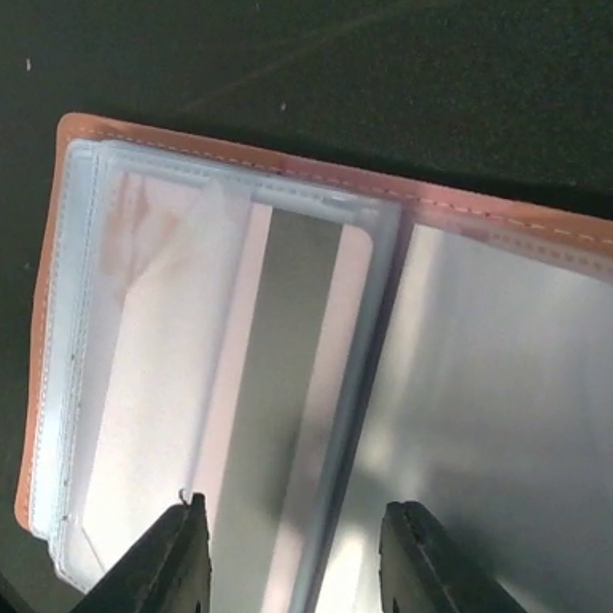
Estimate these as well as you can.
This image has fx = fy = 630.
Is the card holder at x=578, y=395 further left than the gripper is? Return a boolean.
False
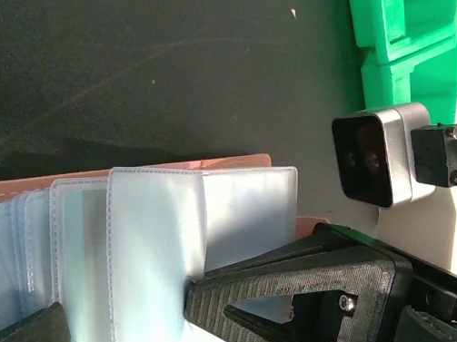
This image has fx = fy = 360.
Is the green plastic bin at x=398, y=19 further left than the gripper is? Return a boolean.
False
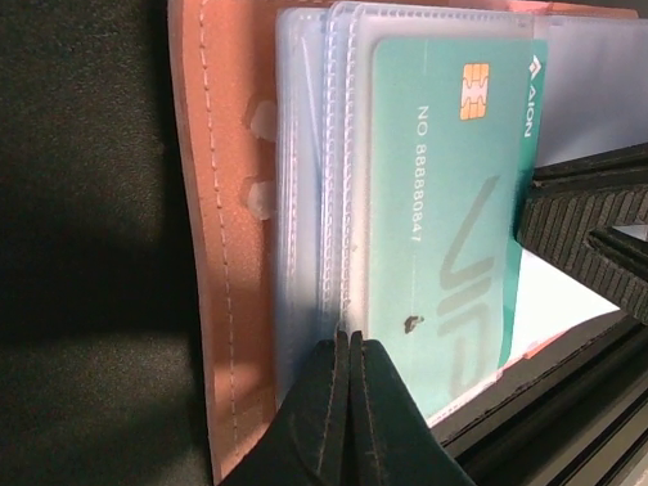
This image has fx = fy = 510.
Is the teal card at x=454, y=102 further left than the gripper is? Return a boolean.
False
